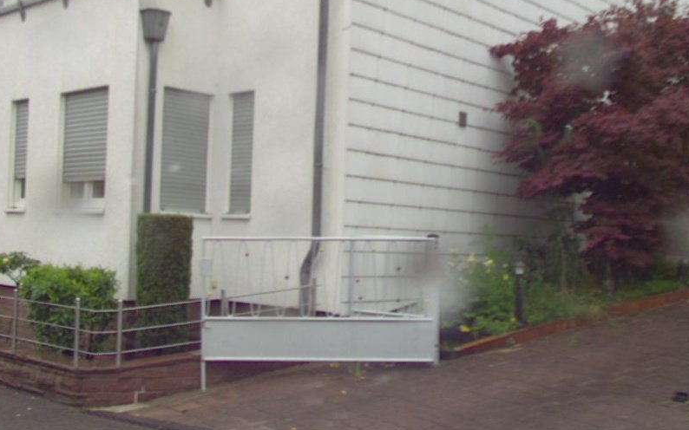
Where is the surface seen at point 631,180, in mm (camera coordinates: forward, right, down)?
(10988, 3529, -417)

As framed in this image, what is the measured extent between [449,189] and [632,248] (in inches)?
87.9

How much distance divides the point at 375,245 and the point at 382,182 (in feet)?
2.31

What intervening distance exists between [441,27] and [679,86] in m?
3.14

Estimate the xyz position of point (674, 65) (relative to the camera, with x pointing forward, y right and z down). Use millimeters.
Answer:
(10957, 4045, -1789)

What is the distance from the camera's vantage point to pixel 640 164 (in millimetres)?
10292

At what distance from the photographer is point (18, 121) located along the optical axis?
37.7 feet

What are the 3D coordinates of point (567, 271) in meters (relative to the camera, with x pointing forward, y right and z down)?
(10.55, 2.65, 0.66)

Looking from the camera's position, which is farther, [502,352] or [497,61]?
[497,61]

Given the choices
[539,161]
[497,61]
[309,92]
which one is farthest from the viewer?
[497,61]

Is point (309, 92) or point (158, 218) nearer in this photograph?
point (158, 218)

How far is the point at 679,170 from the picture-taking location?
424 inches

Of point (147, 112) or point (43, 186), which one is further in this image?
point (43, 186)

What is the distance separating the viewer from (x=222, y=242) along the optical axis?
34.2 ft

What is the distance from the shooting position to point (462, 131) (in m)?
10.9

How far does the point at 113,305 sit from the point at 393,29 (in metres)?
4.34

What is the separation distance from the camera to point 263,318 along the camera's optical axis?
842 cm

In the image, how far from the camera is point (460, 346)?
8813mm

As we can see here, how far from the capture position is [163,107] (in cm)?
1002

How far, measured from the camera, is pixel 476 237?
11.2 meters

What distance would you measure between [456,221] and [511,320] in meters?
1.71

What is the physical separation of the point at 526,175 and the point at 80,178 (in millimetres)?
5967

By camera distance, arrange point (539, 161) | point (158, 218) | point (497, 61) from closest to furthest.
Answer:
point (158, 218) → point (539, 161) → point (497, 61)
